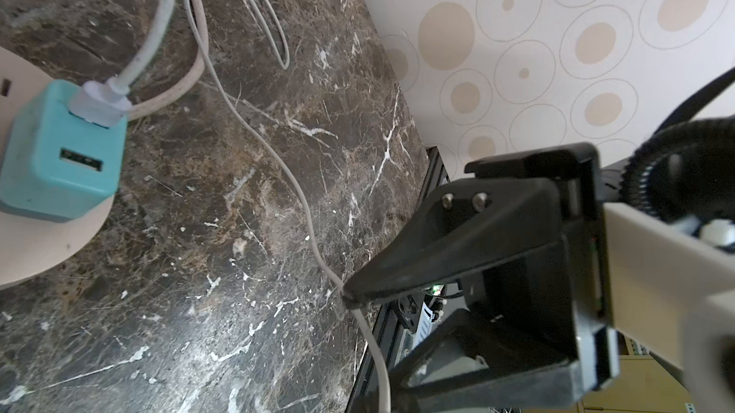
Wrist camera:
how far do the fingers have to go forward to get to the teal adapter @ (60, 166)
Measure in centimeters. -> 5.0
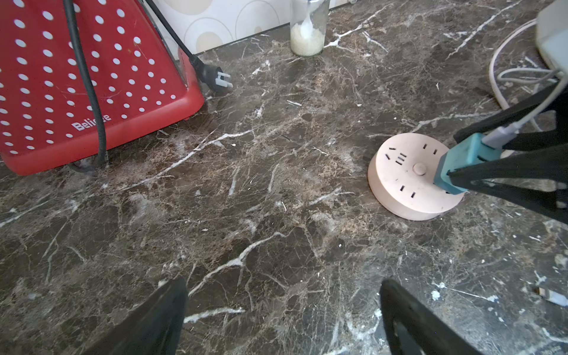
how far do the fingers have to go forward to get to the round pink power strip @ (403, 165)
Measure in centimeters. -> 15.8
